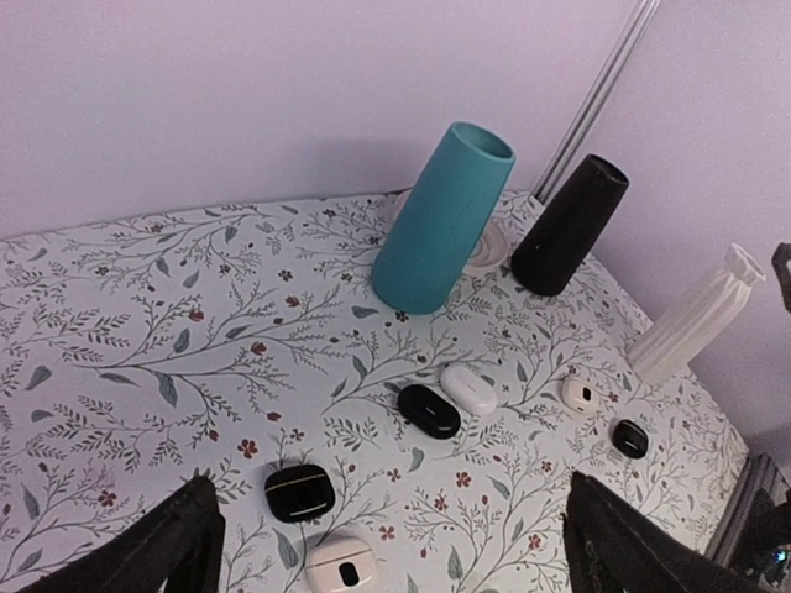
> Straight-line distance, the teal vase at pixel <435, 234> to the white ribbed vase at pixel <714, 299>?
0.390 metres.
> Planning a pinch grasp on the teal vase at pixel <435, 234>: how wide is it?
0.081 metres.
> length the teal vase at pixel <435, 234> please
0.219 metres.
> At what distance from the camera does the white ribbed vase at pixel <714, 299> appear?
0.444 metres.
